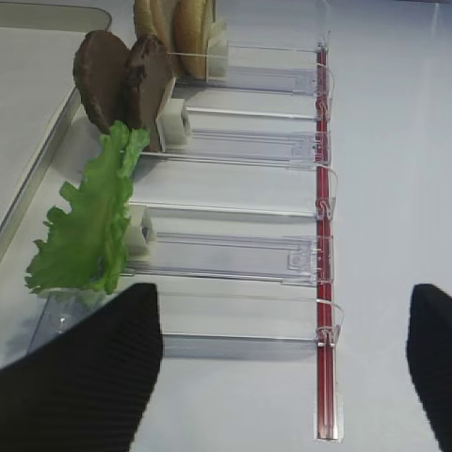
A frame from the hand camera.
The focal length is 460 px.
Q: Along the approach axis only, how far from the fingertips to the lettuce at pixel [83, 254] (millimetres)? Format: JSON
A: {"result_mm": 116}
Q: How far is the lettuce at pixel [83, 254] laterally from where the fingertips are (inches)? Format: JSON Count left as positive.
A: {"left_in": 4.2}
